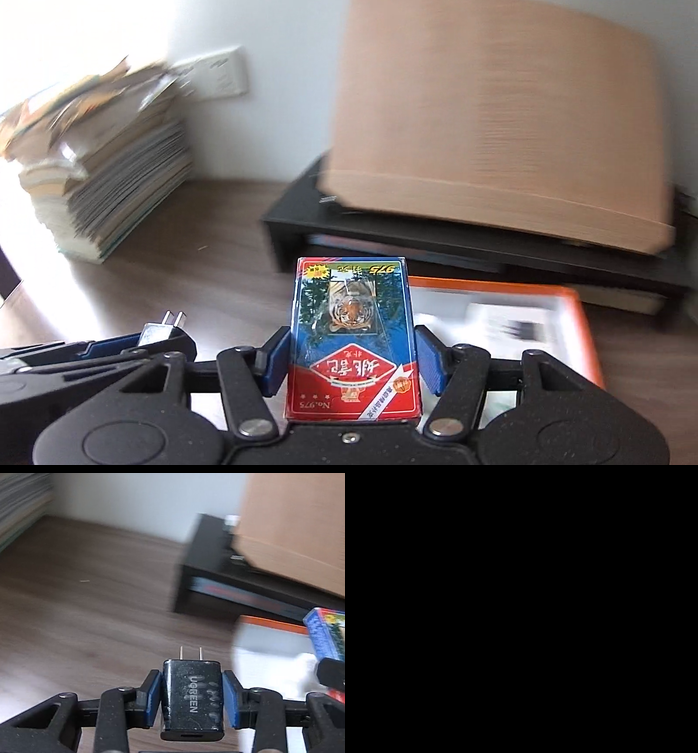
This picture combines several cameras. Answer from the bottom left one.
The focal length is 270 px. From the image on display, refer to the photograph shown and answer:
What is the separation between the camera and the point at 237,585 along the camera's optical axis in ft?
1.03

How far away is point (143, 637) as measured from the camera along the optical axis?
0.32 metres

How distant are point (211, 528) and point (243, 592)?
115 mm

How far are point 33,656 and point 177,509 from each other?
369 mm

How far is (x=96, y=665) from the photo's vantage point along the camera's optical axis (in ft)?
0.92

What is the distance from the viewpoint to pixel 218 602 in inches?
15.56

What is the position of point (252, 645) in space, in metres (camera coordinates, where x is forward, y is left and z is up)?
(0.323, -0.100, -0.041)

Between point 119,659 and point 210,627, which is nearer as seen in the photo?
point 119,659

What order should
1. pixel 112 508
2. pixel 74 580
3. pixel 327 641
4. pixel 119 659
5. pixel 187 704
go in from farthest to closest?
pixel 112 508 → pixel 74 580 → pixel 119 659 → pixel 327 641 → pixel 187 704

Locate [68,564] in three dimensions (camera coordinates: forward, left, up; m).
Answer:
(0.410, 0.168, 0.078)

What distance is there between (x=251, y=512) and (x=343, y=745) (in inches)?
12.80

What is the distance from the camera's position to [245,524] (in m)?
0.33

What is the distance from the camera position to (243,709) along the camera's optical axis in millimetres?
99

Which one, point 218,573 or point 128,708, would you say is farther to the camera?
point 218,573

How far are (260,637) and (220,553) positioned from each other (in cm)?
12.1

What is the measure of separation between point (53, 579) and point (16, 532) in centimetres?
17.3

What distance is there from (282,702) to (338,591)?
292mm

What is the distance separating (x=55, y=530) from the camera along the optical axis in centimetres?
49.0

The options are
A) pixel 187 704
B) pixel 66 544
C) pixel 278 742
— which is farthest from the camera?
pixel 66 544

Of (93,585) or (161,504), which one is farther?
(161,504)

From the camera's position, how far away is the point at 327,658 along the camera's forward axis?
151 millimetres

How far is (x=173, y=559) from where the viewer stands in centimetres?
46.9

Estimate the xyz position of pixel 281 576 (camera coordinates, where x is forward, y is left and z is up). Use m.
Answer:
(0.318, -0.137, 0.047)
